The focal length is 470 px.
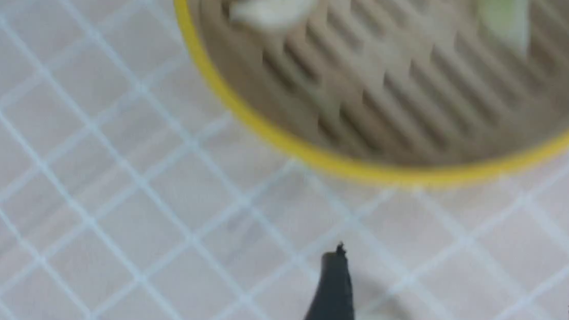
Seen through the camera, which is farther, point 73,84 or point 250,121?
point 73,84

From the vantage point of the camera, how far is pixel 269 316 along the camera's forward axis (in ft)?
0.886

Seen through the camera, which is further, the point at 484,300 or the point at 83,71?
the point at 83,71

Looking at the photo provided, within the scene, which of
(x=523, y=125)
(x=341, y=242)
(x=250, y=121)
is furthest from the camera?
(x=341, y=242)

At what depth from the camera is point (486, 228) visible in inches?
10.34

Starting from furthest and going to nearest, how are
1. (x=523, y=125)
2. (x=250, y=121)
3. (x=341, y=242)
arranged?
(x=341, y=242), (x=523, y=125), (x=250, y=121)

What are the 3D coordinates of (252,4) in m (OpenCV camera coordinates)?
(-0.017, -0.083, 0.251)

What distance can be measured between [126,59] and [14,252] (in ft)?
0.455

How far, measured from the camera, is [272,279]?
27.1 centimetres

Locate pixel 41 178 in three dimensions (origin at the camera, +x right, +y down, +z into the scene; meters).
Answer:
(-0.151, 0.011, 0.290)

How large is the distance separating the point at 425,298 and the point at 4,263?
0.837 feet

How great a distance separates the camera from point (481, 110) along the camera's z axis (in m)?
0.244

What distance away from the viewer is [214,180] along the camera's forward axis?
279mm

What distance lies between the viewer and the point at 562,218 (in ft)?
0.852

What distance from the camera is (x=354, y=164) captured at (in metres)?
0.207

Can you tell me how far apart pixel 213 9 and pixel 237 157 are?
0.084 m

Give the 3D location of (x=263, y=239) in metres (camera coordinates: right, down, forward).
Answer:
(-0.013, 0.047, 0.274)

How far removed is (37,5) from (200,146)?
14.2 cm

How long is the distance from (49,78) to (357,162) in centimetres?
20.8

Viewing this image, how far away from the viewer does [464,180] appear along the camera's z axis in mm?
205

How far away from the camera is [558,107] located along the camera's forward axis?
23.4 cm

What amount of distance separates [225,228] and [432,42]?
0.156 m

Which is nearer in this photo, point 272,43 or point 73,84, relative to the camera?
point 272,43
